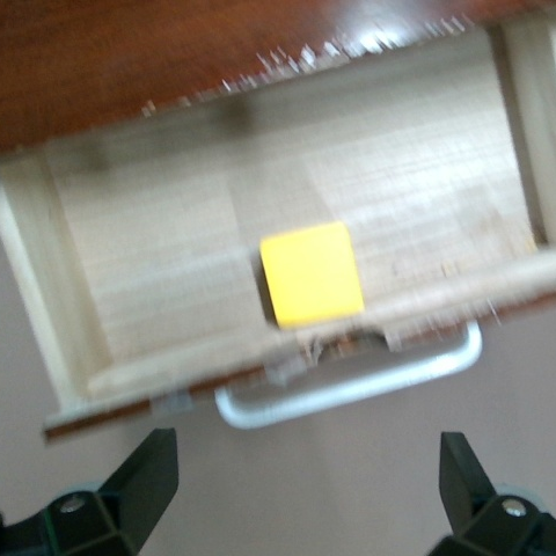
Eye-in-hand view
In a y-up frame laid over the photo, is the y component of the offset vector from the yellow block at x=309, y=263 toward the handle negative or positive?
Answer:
negative
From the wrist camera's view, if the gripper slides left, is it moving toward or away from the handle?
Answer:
toward
